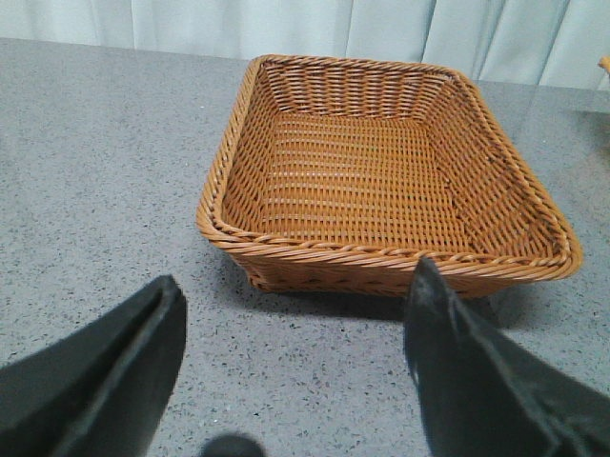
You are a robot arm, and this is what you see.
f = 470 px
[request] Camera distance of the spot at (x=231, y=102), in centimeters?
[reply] 58.2
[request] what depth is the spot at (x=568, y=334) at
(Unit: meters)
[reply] 0.321
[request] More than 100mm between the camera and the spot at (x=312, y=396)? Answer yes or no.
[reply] Yes.
